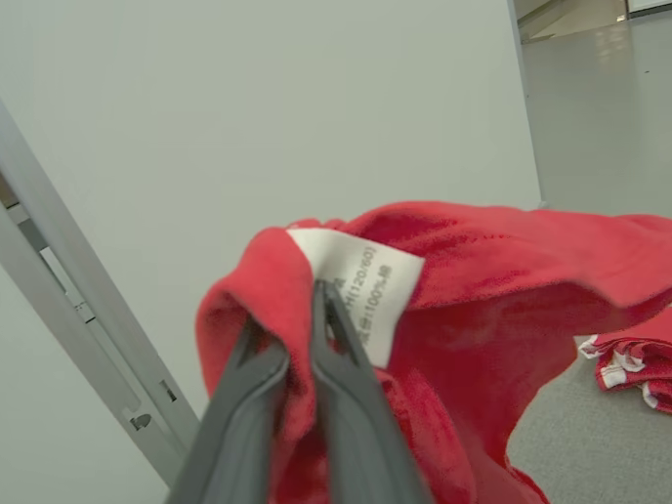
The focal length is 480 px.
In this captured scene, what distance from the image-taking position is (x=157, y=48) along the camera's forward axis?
51.8 centimetres

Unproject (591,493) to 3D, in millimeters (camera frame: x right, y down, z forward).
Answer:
(234, 222, 448)

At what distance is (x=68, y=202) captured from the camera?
47.0 cm

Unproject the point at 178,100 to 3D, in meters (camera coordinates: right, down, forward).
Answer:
(-0.183, -0.177, 0.539)

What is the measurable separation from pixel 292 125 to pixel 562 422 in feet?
1.586

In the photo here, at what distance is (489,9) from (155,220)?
0.748 m

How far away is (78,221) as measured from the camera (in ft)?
1.567

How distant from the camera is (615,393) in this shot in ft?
1.809

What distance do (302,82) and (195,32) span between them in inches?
6.34

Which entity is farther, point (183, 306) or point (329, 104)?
point (329, 104)

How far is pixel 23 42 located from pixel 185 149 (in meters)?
0.190

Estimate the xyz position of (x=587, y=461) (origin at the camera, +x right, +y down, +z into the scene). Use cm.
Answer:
(24.5, 20.5, 48.0)

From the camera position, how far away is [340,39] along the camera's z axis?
0.691 m

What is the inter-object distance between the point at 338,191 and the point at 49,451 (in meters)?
0.502

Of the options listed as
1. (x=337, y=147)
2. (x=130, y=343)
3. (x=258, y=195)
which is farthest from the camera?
(x=337, y=147)

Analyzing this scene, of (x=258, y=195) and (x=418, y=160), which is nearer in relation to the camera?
(x=258, y=195)

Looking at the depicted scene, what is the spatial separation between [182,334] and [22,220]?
0.727 feet

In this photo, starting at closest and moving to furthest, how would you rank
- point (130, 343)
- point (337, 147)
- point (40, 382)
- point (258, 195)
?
point (40, 382)
point (130, 343)
point (258, 195)
point (337, 147)

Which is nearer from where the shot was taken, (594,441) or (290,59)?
(594,441)

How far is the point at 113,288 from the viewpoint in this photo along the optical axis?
0.510 meters

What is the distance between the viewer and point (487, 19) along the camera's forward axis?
0.920m

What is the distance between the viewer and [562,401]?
560 mm

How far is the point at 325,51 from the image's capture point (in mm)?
676
